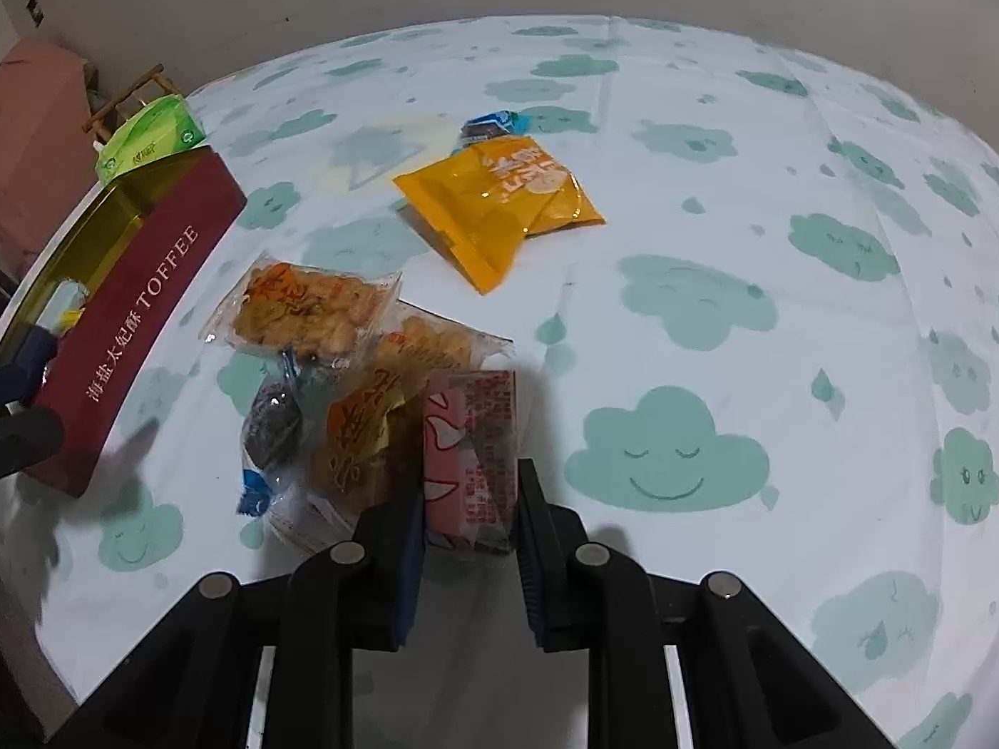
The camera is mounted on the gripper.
**A rangefinder aimed at the orange packet at 485,196 accidentally measured the pink snack packet at 469,409 instead. Is the resulting reading for the orange packet at 485,196 too high or too low?
Options: too high | too low**
too low

**Would the orange packet at 485,196 need a longer hook than the pink snack packet at 469,409 to pull it in to the camera?
Options: yes | no**
yes

